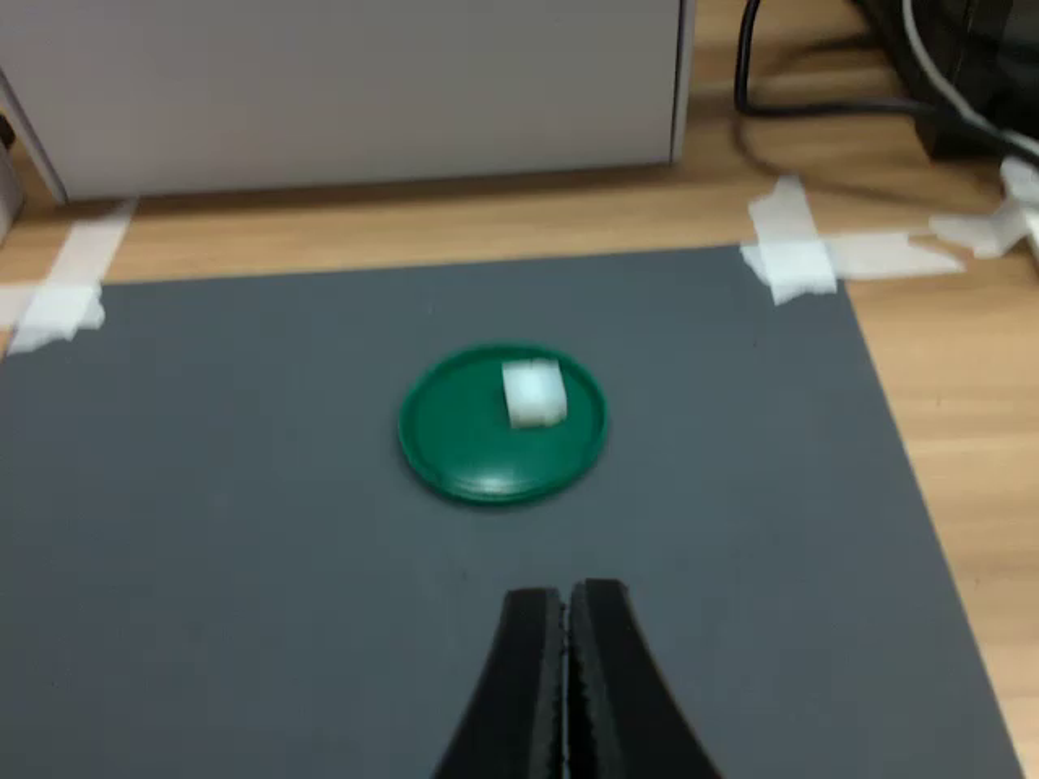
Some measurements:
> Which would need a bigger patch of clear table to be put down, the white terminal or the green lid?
the green lid
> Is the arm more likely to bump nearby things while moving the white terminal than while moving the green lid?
no
